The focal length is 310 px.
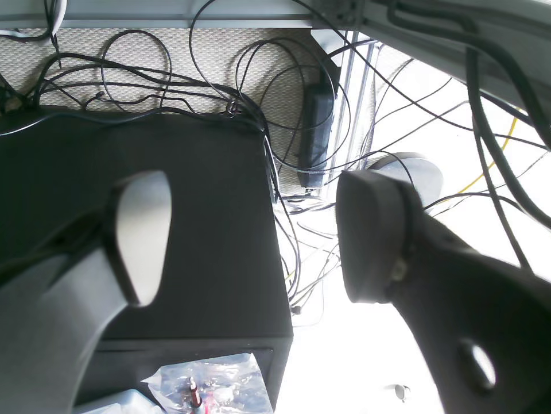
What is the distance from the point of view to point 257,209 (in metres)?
0.38

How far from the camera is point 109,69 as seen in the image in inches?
22.53

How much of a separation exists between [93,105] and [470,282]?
2.303ft

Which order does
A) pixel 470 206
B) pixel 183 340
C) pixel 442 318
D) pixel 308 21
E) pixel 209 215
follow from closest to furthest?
pixel 442 318 → pixel 183 340 → pixel 209 215 → pixel 308 21 → pixel 470 206

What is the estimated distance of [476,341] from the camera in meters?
0.07

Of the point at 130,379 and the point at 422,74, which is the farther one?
the point at 422,74

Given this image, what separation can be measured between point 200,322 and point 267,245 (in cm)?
11.0

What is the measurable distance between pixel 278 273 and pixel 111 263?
9.15 inches

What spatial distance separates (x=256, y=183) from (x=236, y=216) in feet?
0.27

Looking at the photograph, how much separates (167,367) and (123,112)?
521mm

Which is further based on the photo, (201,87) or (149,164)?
(201,87)

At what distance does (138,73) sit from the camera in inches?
22.84

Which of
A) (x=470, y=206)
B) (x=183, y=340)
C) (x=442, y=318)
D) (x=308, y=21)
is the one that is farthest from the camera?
(x=470, y=206)

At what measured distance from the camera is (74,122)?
0.53m

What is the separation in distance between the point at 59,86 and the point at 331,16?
20.16 inches

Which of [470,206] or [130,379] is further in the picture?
[470,206]

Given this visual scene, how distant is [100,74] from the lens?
1.887ft

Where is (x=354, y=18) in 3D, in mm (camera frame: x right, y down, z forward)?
(123, -294, 493)

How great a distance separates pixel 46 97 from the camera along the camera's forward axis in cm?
58.1

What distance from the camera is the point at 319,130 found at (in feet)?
2.07

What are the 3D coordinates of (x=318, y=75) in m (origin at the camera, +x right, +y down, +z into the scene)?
(0.080, -0.249, 0.600)

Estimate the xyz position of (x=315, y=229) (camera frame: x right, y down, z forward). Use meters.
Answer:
(0.091, 0.052, 0.732)

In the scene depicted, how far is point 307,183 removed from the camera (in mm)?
695
